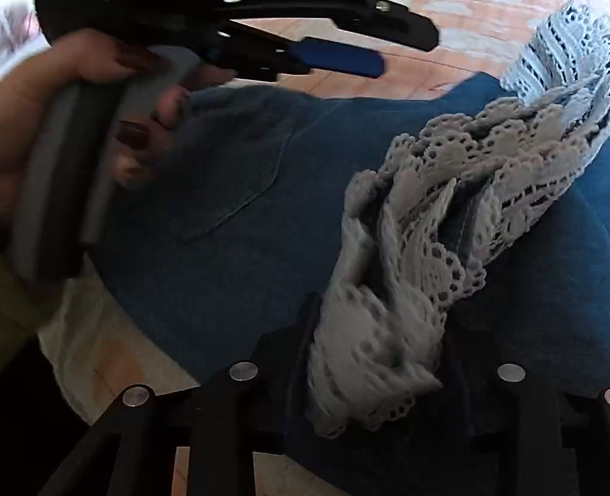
| farther from lens, the surface at 200,101 or the surface at 525,356 | the surface at 200,101 |
| which nearer the surface at 236,179 vs the surface at 130,35 | the surface at 130,35 |
| closer one (the surface at 230,354, the surface at 383,48) | the surface at 230,354 |
| depth to the surface at 389,234 | 10 cm |
| estimated 3D distance, the surface at 525,356 to the surface at 230,354 | 11 cm |
